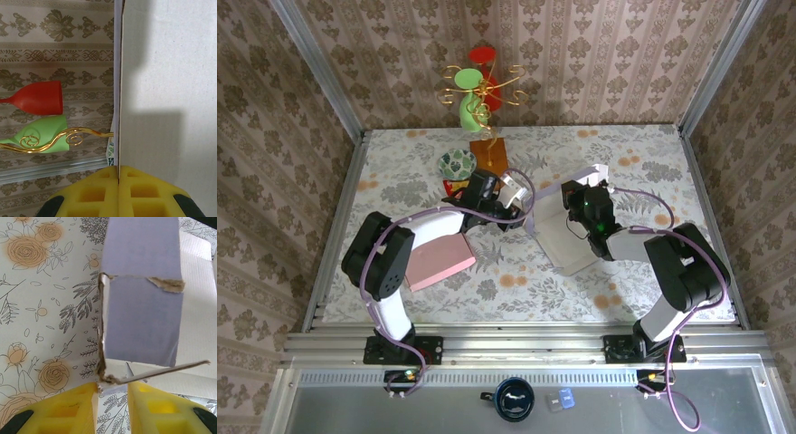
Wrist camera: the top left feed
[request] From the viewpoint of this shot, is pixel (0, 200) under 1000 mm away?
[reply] yes
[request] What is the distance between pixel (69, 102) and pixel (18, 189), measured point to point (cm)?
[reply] 49.3 cm
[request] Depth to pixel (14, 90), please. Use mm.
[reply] 483 mm
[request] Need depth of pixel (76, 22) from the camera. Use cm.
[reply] 38.3 cm
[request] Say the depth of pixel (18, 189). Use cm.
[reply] 76.4 cm
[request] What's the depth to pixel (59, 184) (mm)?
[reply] 794 mm
